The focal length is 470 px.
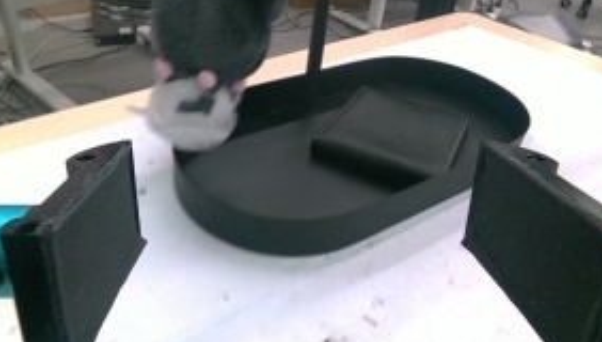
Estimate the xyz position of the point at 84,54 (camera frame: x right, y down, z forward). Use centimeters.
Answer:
(-92.2, -49.5, 189.1)

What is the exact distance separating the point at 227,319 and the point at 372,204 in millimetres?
105

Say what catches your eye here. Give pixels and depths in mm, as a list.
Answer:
- grey plush toy [210, 26]: 265 mm

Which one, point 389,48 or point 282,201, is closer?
point 282,201

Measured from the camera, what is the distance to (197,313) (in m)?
0.235

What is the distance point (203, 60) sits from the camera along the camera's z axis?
0.887 ft

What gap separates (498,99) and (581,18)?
9.941 feet

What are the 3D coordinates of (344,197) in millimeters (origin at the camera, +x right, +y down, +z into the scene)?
(29, 18, 320)

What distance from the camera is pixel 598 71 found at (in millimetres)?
553

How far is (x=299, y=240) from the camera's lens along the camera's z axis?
0.266 metres

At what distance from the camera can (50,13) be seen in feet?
6.891

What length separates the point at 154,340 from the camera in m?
0.220

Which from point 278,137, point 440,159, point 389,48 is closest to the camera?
point 440,159

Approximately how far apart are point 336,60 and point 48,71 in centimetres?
161.4

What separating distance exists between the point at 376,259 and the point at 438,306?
0.042 meters

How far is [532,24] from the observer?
6.324 ft

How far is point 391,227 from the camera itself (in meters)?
0.303

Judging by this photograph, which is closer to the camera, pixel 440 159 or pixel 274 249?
pixel 274 249
